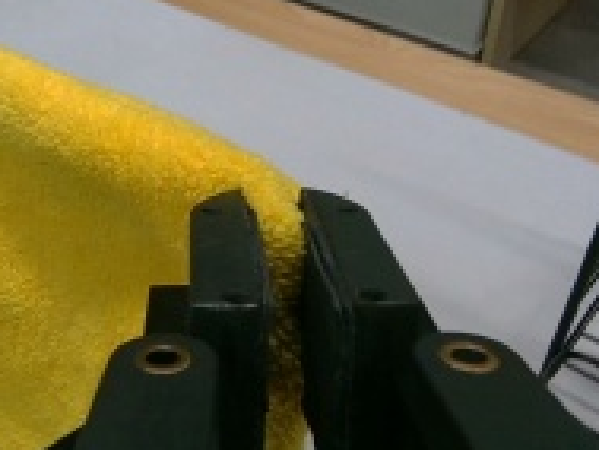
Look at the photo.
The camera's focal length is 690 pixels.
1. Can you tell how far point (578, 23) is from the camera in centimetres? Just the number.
184.4
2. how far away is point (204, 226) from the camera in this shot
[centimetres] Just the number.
9.2
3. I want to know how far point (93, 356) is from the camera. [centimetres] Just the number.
14.1
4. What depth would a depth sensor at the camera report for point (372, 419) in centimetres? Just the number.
8.0
